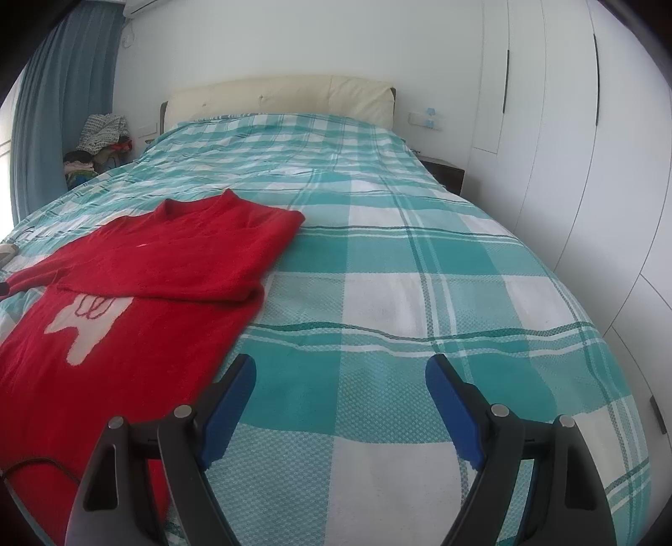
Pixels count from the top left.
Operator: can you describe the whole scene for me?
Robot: it's a bedroom with a big bed under a teal and white checked cover, and a red piece of clothing is spread out on it. white cabinets line the right wall, and a blue-grey curtain hangs on the left near a pile of clothes. two dark gripper jaws with blue pads stick up at the bottom of the view.
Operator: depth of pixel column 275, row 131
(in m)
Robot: ~1.190 m.
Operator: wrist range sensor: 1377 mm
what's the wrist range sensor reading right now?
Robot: 1377 mm
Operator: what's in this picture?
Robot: a gripper's two jaws are over a bed with a checked cover, with a red garment lying on the left side.
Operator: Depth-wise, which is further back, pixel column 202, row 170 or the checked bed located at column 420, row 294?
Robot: Pixel column 202, row 170.
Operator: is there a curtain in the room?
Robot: yes, there is
